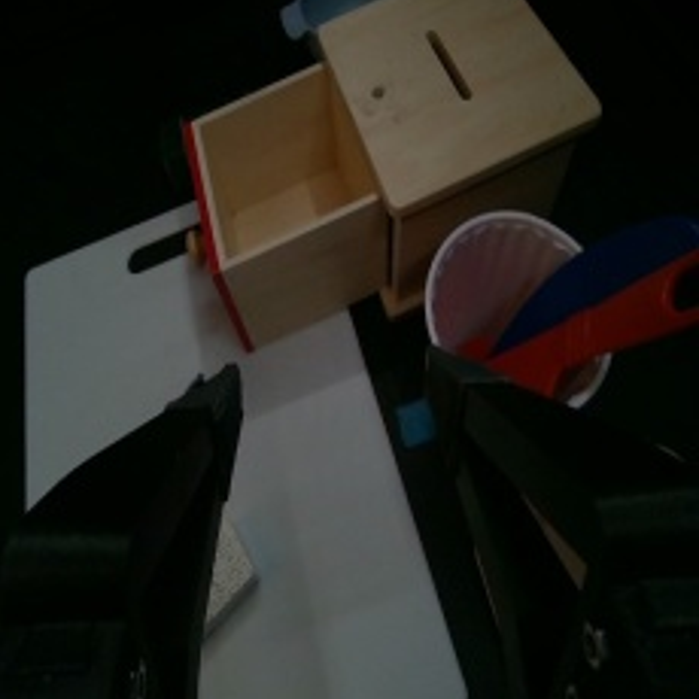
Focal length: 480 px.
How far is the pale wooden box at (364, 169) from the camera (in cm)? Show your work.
Actual size ~ 26.2 cm
Endpoints: (213, 275), (552, 39)
Size in the image = sqrt((552 - 213)**2 + (275 - 39)**2) = 413 px
Depth = focal length * actual size / size in the image = 480 * 26.2 / 413 = 30.5 cm
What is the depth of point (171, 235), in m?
0.45
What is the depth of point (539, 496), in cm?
8.7
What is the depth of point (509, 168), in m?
0.31
